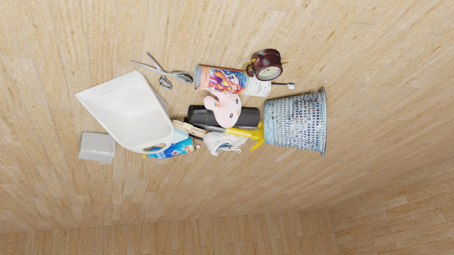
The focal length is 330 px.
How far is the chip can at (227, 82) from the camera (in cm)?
92.4
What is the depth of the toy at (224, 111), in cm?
101.0
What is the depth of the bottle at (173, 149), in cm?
131.5
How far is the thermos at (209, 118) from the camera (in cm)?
110.4
